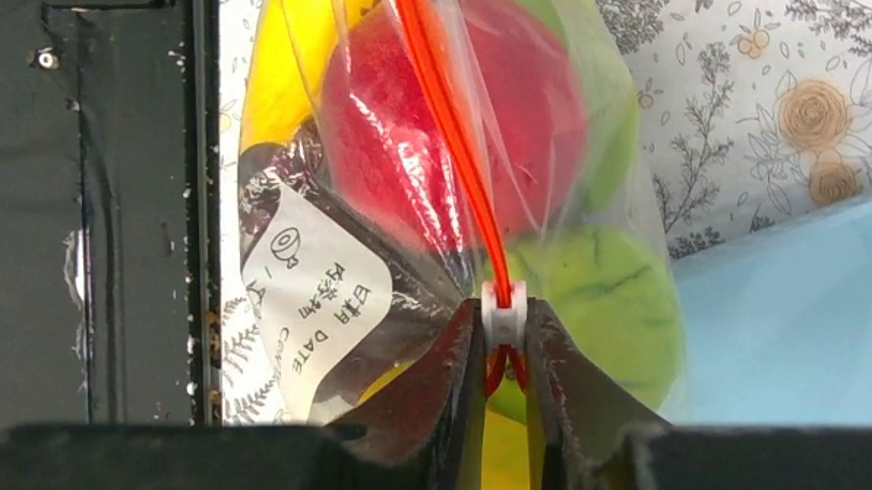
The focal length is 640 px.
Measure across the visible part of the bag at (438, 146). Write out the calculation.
Physical size ≈ 12.3 cm
Edge pixels: (242, 155), (637, 138)
Apparent size = sqrt((637 - 242)^2 + (155 - 138)^2) = 395 px
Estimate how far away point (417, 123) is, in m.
0.159
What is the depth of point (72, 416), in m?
0.368
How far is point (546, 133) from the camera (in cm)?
16.8
